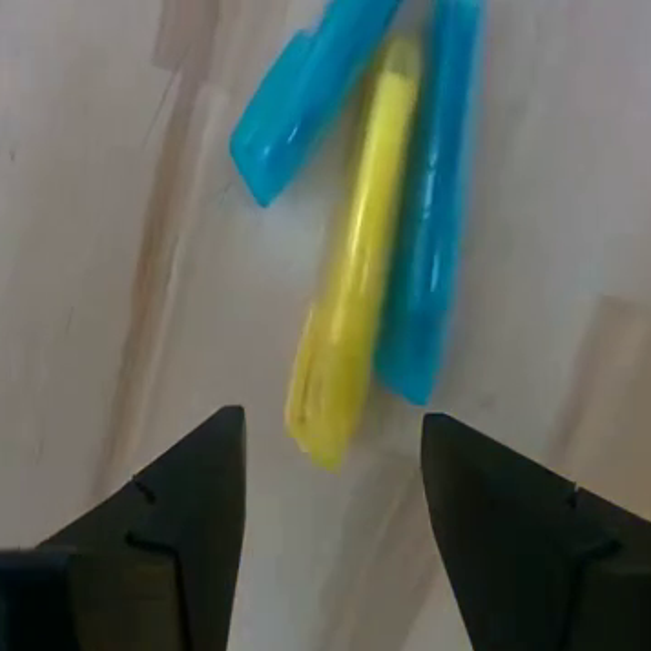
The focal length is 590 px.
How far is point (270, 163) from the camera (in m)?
0.117
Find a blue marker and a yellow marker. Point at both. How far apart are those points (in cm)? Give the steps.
Blue marker: pixel (418, 303), depth: about 12.7 cm
Yellow marker: pixel (338, 345), depth: about 12.6 cm
Difference across the image: about 2.0 cm
Depth difference = 12.7 - 12.6 = 0.1 cm
Total distance = sqrt(difference across the image^2 + depth difference^2) = sqrt(2.0^2 + 0.1^2) = 2.0 cm
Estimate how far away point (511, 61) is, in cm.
12.9
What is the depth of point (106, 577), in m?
0.042
